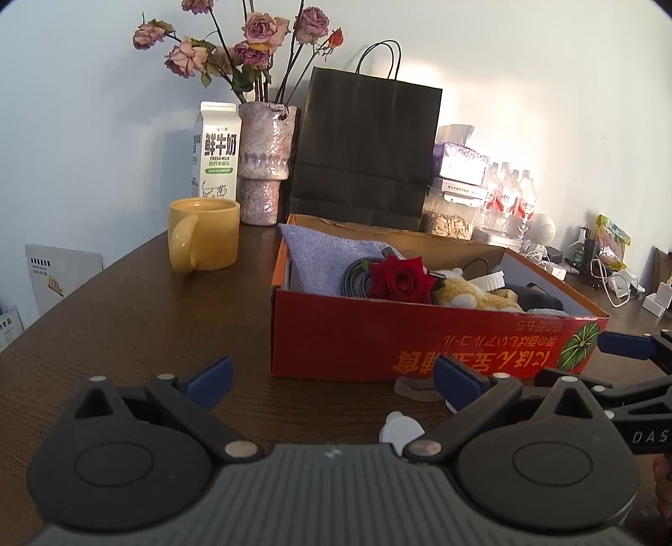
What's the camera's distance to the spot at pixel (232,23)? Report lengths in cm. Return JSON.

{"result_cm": 51}

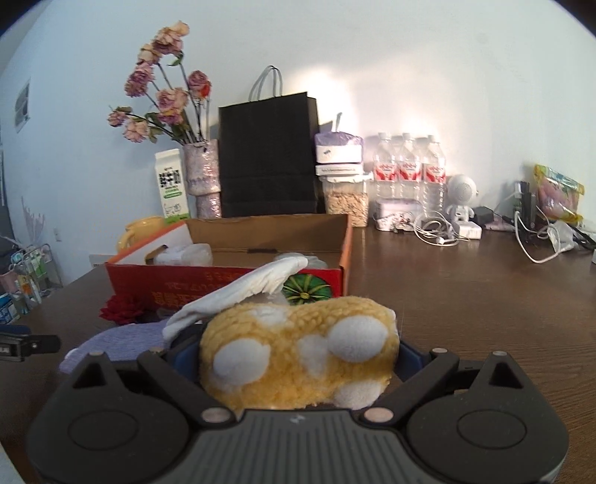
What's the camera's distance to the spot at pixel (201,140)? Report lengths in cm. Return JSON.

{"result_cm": 65}

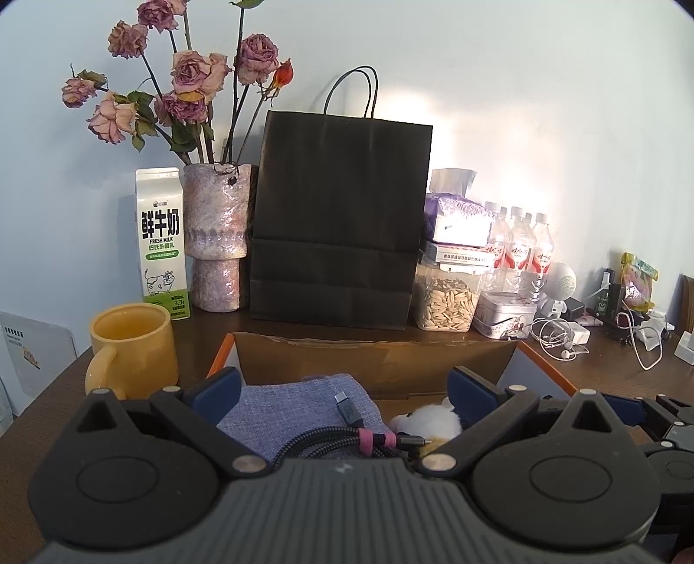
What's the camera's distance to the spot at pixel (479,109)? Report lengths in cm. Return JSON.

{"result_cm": 51}

